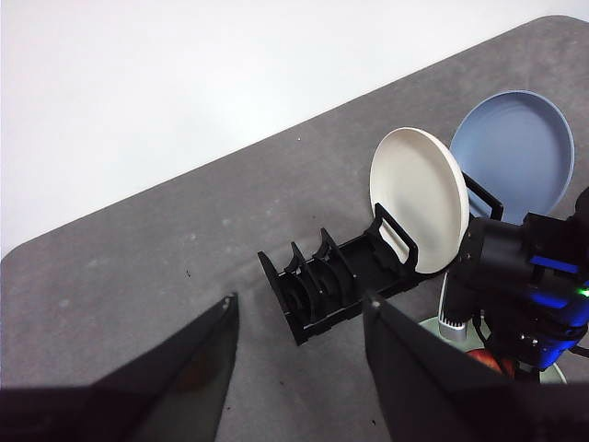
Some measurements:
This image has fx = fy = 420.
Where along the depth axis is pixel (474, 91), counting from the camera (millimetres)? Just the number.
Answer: 881
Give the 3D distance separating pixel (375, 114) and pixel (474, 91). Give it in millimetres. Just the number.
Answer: 209
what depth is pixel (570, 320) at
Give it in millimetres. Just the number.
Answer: 323
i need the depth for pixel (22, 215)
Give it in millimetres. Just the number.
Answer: 829
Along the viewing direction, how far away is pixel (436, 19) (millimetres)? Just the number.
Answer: 914
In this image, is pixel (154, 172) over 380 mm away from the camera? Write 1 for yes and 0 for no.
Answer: 1
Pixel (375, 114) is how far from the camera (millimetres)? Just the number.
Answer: 903
